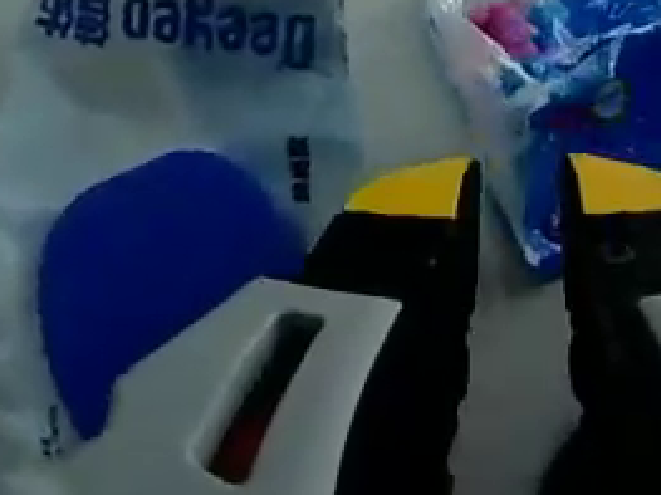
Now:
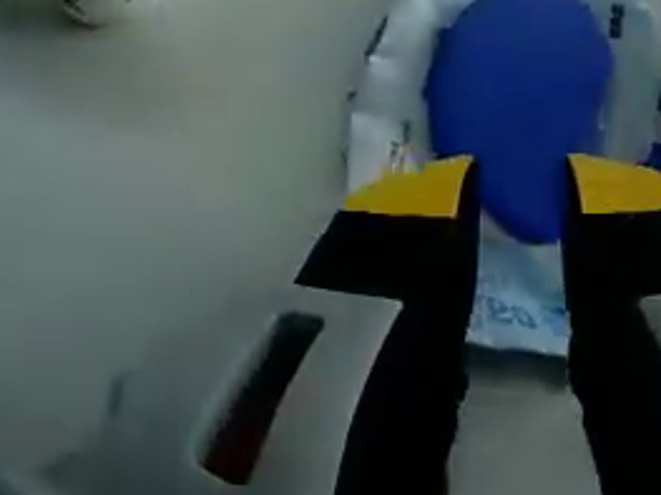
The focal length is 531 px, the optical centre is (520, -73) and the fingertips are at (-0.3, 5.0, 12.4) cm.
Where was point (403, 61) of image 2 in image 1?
[7, 332]
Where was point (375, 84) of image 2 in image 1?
out of view
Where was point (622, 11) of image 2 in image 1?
[305, 149]
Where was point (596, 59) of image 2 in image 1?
[276, 239]
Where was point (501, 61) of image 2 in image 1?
[123, 288]
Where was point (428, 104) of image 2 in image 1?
[51, 369]
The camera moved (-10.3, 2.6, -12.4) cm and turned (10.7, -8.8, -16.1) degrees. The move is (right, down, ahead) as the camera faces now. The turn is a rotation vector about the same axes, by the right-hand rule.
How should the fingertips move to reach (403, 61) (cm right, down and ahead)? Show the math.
Same point in image 1: (7, 332)
Lens distortion: too large to triangulate
Depth ≈ 17.8 cm
Right of the camera ≈ -4.1 cm
Down from the camera ≈ 4.7 cm
Offset = (right, down, depth) − fingertips = (-4.1, 4.7, 17.8) − (-0.3, 5.0, 12.4) = (-3.8, -0.3, 5.4) cm
Is that point where the fingertips would close? no
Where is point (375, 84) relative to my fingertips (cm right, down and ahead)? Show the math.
Same point in image 1: out of view, so can't triangulate
Depth ≈ 16.8 cm
Right of the camera ≈ -4.8 cm
Down from the camera ≈ 5.3 cm
Offset = (right, down, depth) − fingertips = (-4.8, 5.3, 16.8) − (-0.3, 5.0, 12.4) = (-4.5, 0.3, 4.4) cm
Is that point where the fingertips would close? no
